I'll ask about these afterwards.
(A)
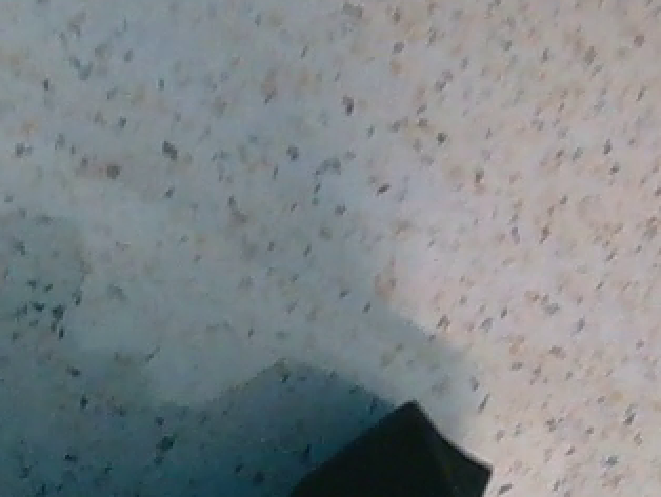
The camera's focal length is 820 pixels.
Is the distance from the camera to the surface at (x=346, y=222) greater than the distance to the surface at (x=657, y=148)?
Nope
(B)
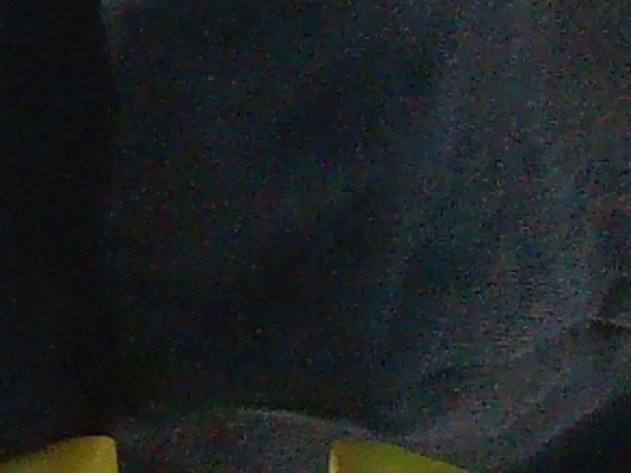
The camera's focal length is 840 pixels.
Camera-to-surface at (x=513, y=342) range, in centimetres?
11.2
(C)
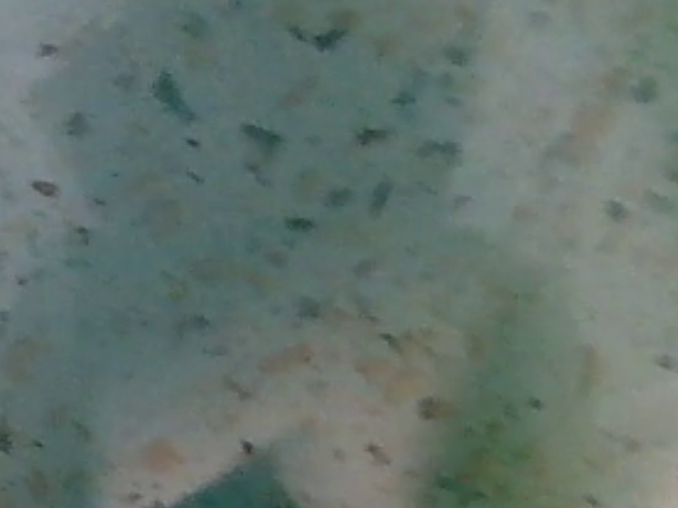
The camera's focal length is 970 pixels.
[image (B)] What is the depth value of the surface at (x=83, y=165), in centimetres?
8.4
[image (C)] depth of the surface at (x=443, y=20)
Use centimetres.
8.3
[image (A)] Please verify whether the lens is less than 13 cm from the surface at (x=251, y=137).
Nope
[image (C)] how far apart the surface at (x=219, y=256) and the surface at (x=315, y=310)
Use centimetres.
1.0
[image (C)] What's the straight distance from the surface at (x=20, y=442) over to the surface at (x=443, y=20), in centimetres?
5.5
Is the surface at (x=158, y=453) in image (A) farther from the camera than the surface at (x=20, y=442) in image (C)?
Yep
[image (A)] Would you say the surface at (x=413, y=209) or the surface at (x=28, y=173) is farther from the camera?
surface at (x=413, y=209)
